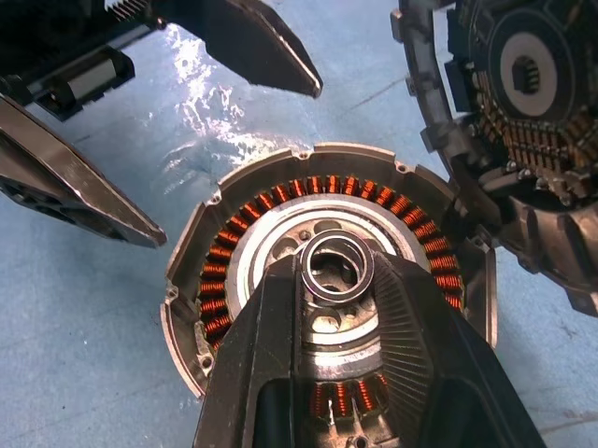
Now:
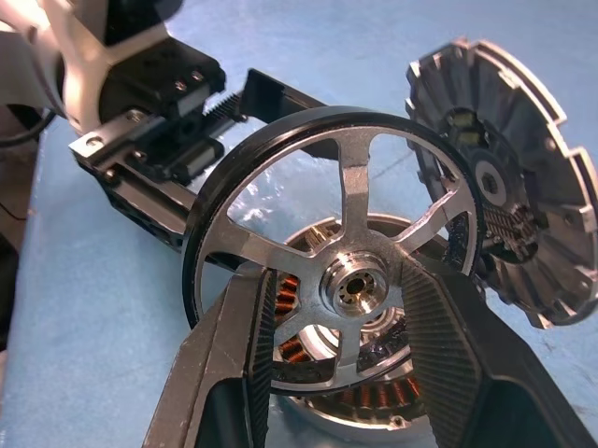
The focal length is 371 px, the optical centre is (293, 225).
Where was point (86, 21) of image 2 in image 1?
out of view
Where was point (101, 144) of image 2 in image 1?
out of view
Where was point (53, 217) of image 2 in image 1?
out of view
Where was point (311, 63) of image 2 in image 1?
out of view
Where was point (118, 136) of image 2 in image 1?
out of view
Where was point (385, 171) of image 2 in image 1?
[373, 96]
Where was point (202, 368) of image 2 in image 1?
on the gripper
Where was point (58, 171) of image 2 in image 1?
out of view
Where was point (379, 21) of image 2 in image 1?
out of view
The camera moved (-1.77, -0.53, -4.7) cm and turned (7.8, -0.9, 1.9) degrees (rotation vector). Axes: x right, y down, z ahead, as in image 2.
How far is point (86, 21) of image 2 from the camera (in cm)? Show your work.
In image 1: out of view, so can't triangulate
Depth: about 13.3 cm
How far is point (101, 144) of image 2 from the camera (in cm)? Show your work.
In image 1: out of view, so can't triangulate
Depth: about 12.7 cm
